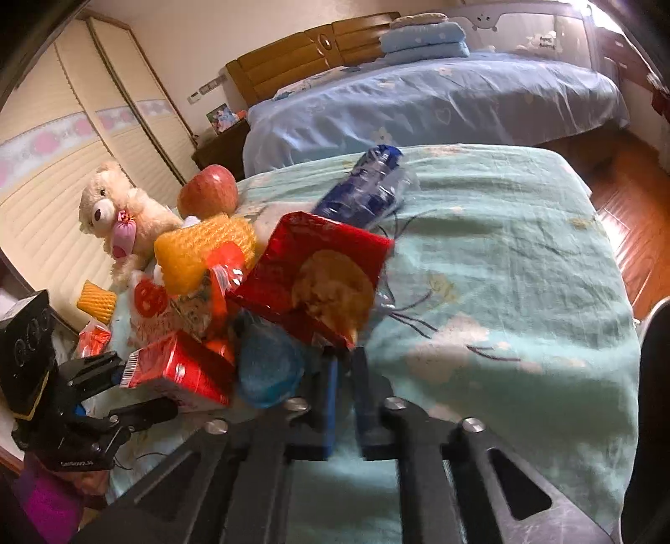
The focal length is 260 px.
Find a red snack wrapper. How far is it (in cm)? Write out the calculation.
Position in the image: (319, 273)
Opposite edges: (261, 256), (373, 301)
Apparent size = √((373 − 261)² + (301 − 256)²) = 121 px
Physical size ≈ 5.5 cm
Depth = focal length × physical size / apparent size = 260 × 5.5 / 121 = 11.8 cm
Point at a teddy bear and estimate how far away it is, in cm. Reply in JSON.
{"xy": [122, 217], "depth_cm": 29.2}
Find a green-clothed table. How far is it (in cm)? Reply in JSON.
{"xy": [503, 293], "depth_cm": 12.0}
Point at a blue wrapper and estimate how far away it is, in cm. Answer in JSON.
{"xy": [369, 188], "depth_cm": 16.3}
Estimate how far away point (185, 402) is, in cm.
12.5
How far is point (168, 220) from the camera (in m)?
0.34
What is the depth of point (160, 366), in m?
0.10
